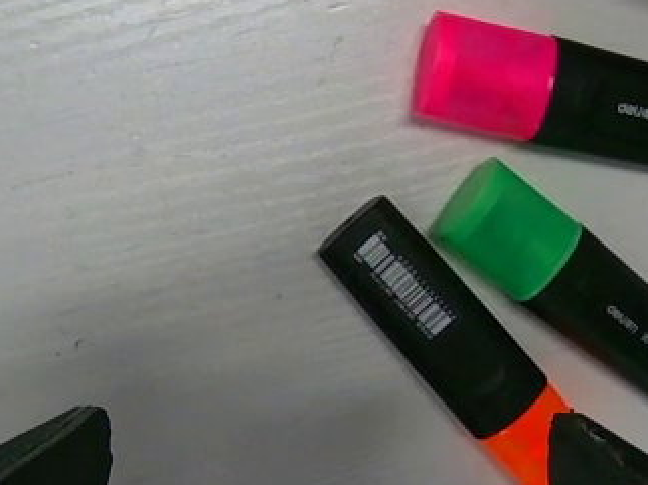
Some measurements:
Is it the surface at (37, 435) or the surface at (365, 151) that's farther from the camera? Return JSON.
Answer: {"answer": "surface at (365, 151)"}
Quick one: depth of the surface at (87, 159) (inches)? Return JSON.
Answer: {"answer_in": 8.2}
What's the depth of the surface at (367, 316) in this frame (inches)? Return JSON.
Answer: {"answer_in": 8.9}
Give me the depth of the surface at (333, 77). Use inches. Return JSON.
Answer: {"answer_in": 8.4}
